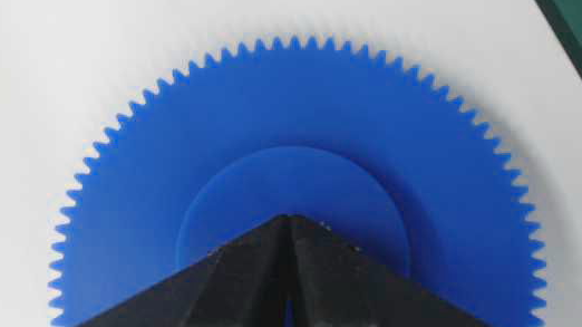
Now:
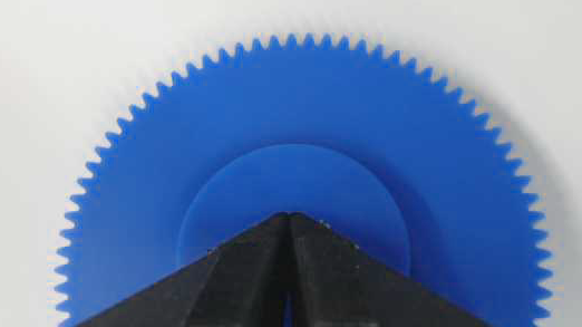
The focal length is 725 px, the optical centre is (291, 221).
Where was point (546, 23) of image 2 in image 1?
out of view
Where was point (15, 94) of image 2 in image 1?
out of view
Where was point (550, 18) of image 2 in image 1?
out of view
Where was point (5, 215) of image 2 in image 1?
out of view
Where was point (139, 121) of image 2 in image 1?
moved
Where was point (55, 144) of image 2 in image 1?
out of view
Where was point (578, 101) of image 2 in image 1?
out of view
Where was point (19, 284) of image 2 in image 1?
out of view
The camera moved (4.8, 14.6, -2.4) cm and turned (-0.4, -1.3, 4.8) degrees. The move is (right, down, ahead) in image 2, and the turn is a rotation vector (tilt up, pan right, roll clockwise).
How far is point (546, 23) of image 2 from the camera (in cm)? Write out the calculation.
Match in image 1: out of view, so can't triangulate
Depth ≈ 20.2 cm
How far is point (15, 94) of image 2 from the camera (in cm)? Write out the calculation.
Match in image 1: out of view, so can't triangulate
Depth ≈ 21.5 cm
